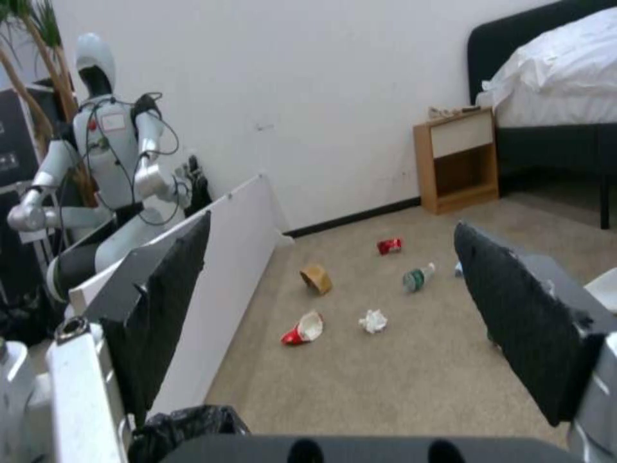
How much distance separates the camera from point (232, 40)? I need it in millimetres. roughly 2148 mm
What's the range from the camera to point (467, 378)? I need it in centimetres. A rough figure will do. roughly 80 cm
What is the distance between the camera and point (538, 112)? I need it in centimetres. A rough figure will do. roughly 155 cm
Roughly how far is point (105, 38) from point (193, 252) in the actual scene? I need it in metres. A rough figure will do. roughly 2.69 m
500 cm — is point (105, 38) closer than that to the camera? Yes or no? yes
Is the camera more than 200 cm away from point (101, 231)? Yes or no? no
